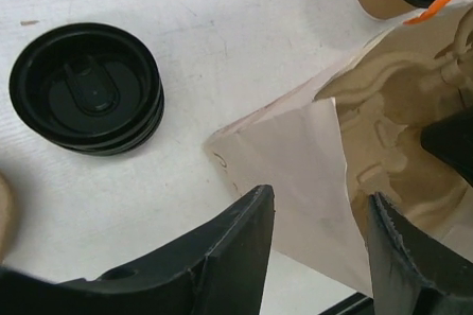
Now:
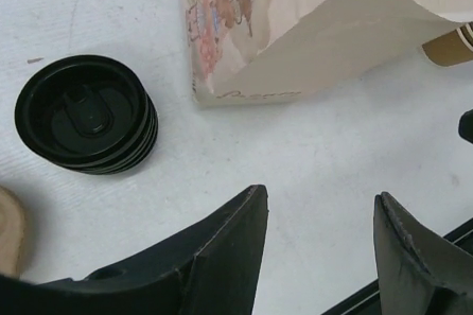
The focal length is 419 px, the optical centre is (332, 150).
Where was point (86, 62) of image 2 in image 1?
[94, 31]
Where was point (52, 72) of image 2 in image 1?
[54, 39]
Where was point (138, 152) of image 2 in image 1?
[142, 136]
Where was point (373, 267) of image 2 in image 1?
[373, 269]
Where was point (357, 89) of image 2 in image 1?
hidden
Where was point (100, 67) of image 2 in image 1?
[109, 38]
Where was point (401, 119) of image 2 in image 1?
hidden
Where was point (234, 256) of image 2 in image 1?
on the gripper
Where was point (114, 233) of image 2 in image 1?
[106, 220]
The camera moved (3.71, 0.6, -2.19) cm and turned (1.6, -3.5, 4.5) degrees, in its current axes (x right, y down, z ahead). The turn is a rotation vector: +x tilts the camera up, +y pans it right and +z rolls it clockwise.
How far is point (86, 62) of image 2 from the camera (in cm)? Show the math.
Match in image 1: (94, 31)
Lens distortion: small
With the camera's turn undone = (94, 31) rotated by (-1.6, 3.5, -4.5) degrees = (120, 64)
Shift in x = 120 − 86 = 34 px
Pixels from centre = 120 − 332 = -212 px
Depth = (focal length × move right − pixels from centre × move ahead) ÷ shift = (419 × 3.71 − (-212) × (-2.19)) ÷ 34 = (1554.49 − 464.28) ÷ 34 = 1090.21 ÷ 34 = 32.1 cm
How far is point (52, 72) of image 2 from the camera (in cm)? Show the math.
Match in image 1: (54, 39)
Lens distortion: too large to triangulate
Depth ≈ 31.1 cm
